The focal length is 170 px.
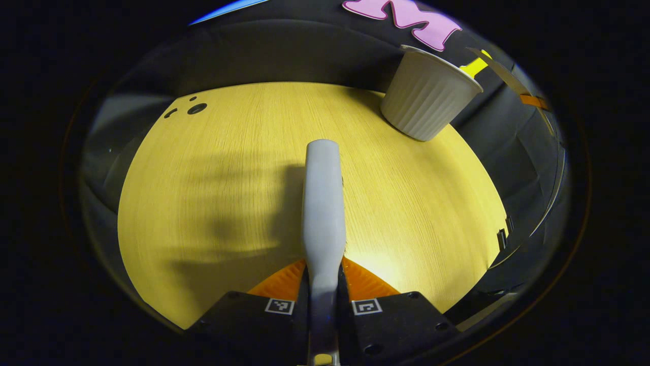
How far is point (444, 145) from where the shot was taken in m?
0.387

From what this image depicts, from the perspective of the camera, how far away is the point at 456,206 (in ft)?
0.906

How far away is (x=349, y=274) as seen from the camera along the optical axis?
0.111 meters

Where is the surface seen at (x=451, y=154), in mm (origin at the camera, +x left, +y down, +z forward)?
(-387, -109, 375)

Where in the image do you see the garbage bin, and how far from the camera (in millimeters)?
[429,96], 230 millimeters

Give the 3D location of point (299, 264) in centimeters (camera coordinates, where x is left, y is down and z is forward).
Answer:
(2.2, 7.9, 12.9)

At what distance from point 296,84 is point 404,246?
1.570ft

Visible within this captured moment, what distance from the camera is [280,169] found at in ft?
0.732

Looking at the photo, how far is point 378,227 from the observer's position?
8.42 inches

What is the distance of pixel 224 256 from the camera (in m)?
0.150

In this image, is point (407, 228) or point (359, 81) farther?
point (359, 81)

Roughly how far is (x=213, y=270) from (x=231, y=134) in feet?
0.774

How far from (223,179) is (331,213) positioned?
16.6cm

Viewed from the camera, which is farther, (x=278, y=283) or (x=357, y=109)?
(x=357, y=109)

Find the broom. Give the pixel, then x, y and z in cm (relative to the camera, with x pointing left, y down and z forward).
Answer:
[323, 203], at (0.1, 1.5, 12.7)

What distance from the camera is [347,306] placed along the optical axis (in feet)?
0.242

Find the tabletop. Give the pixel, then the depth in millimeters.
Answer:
(213, 193), 182 millimeters

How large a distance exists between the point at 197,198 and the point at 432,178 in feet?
1.398

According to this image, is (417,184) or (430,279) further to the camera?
(417,184)

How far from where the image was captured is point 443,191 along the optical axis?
11.20 inches
